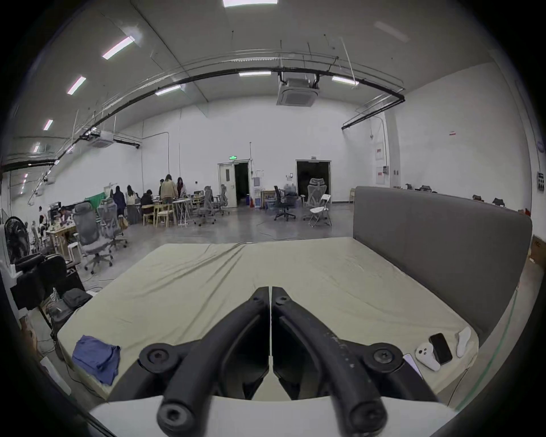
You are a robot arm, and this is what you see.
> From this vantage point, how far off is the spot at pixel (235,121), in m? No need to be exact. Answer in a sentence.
The estimated depth of the spot at pixel (235,121) from the camera is 6.2 m.
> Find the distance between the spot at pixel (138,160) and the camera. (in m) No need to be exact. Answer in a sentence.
The camera sees the spot at pixel (138,160) at a depth of 6.1 m.
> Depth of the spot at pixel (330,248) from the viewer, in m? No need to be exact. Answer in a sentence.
In camera coordinates, the spot at pixel (330,248) has a depth of 1.3 m.
